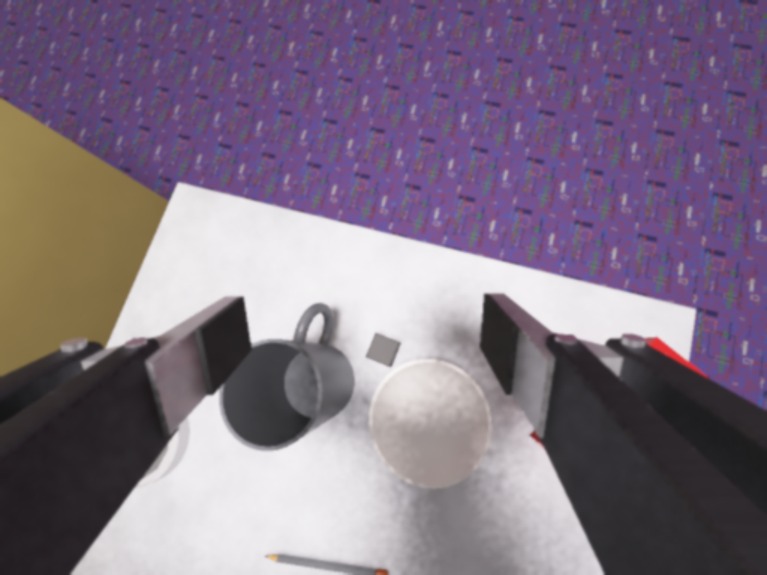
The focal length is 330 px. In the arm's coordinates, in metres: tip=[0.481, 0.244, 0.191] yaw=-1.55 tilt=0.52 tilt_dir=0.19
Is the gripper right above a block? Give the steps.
Block: pixel (382, 349)
Where the gripper would land: (401, 344)
Error right in the picture ≈ -0.016 m
Error up in the picture ≈ -0.006 m
Picture right, in the arm's axes = (cos(yaw), sin(yaw)) = (cos(-1.55), sin(-1.55)) = (0.021, -1.000)
Picture up, in the arm's axes = (-sin(yaw), cos(yaw)) = (1.000, 0.021)
Move = error right · picture right + error up · picture up = -0.016 · (0.021, -1.000) + (-0.006) · (1.000, 0.021) = (-0.006, 0.016) m
Goal = tip + move = (0.481, 0.244) + (-0.006, 0.016) = (0.475, 0.260) m
Distance to move = √((-0.006)² + 0.016²) = 0.017 m
Lined up (within 0.02 m)? 0.017 < 0.02, so yes
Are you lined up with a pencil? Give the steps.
Pencil: pixel (325, 565)
Where the gripper would land: (401, 344)
Error right in the picture ≈ -0.071 m
Error up in the picture ≈ -0.198 m
Picture right, in the arm's axes = (cos(yaw), sin(yaw)) = (cos(-1.55), sin(-1.55)) = (0.021, -1.000)
Picture up, in the arm's axes = (-sin(yaw), cos(yaw)) = (1.000, 0.021)
Move = error right · picture right + error up · picture up = -0.071 · (0.021, -1.000) + (-0.198) · (1.000, 0.021) = (-0.199, 0.067) m
Goal = tip + move = (0.481, 0.244) + (-0.199, 0.067) = (0.282, 0.311) m
Distance to move = √((-0.199)² + 0.067²) = 0.210 m
Lined up (within 0.02 m)? 0.210 ≥ 0.02, so no
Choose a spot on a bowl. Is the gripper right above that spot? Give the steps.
Bowl: pixel (430, 424)
Where the gripper would land: (401, 344)
Error right in the picture ≈ 0.027 m
Error up in the picture ≈ -0.077 m
Picture right, in the arm's axes = (cos(yaw), sin(yaw)) = (cos(-1.55), sin(-1.55)) = (0.021, -1.000)
Picture up, in the arm's axes = (-sin(yaw), cos(yaw)) = (1.000, 0.021)
Move = error right · picture right + error up · picture up = 0.027 · (0.021, -1.000) + (-0.077) · (1.000, 0.021) = (-0.076, -0.029) m
Goal = tip + move = (0.481, 0.244) + (-0.076, -0.029) = (0.405, 0.215) m
Distance to move = √((-0.076)² + (-0.029)²) = 0.081 m
Lined up (within 0.02 m)? 0.081 ≥ 0.02, so no
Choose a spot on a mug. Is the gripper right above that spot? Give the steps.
Mug: pixel (286, 387)
Where the gripper would land: (401, 344)
Error right in the picture ≈ -0.118 m
Error up in the picture ≈ -0.044 m
Picture right, in the arm's axes = (cos(yaw), sin(yaw)) = (cos(-1.55), sin(-1.55)) = (0.021, -1.000)
Picture up, in the arm's axes = (-sin(yaw), cos(yaw)) = (1.000, 0.021)
Move = error right · picture right + error up · picture up = -0.118 · (0.021, -1.000) + (-0.044) · (1.000, 0.021) = (-0.046, 0.117) m
Goal = tip + move = (0.481, 0.244) + (-0.046, 0.117) = (0.435, 0.361) m
Distance to move = √((-0.046)² + 0.117²) = 0.126 m
Lined up (within 0.02 m)? 0.126 ≥ 0.02, so no
